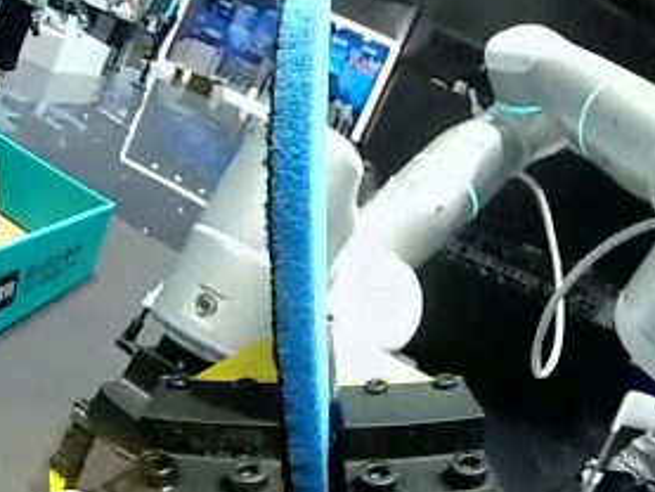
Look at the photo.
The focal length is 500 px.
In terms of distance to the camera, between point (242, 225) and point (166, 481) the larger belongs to point (242, 225).
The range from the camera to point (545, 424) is 8.0ft.
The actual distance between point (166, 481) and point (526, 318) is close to 8.5ft.
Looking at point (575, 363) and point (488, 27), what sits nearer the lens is point (488, 27).
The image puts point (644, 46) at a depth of 6.6ft.
